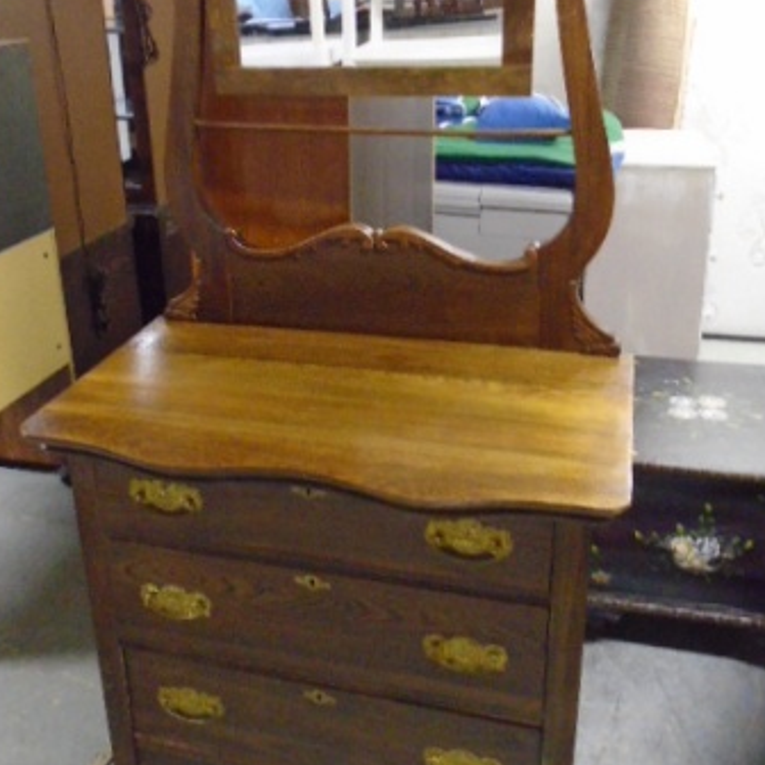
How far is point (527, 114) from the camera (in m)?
1.91
